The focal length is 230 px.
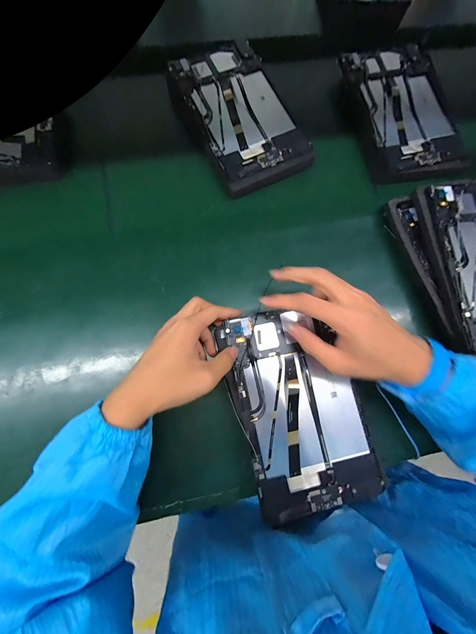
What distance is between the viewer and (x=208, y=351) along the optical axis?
0.31 meters

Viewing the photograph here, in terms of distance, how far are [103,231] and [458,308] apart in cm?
51.8

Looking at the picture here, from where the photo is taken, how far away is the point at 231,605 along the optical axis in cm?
17.7

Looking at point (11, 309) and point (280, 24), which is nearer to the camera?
point (11, 309)

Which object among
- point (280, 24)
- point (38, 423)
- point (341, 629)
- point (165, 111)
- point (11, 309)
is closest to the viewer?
point (341, 629)

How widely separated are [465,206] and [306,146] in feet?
0.81

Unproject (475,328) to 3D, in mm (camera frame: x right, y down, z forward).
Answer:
(308, 15, 302)

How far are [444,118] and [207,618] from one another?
703 millimetres

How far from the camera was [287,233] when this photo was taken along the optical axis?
0.35 m

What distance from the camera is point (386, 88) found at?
399 mm

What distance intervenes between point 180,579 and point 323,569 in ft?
0.43

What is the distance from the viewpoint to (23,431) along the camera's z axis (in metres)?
0.28

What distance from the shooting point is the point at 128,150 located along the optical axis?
0.38 metres

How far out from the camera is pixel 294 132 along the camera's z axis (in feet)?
1.23

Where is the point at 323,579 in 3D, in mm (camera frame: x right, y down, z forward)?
(66, 203, 180)

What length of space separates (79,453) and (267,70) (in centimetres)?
59.8

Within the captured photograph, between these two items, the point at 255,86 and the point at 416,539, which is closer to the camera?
the point at 416,539

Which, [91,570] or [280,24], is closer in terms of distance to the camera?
[91,570]

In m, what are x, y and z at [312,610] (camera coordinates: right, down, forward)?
(0.052, 0.204, 0.162)

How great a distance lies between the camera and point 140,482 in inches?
9.18

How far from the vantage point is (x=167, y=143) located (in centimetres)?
37.8

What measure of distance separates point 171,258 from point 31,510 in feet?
0.99

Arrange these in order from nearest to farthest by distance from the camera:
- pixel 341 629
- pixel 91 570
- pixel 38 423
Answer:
pixel 341 629 → pixel 91 570 → pixel 38 423
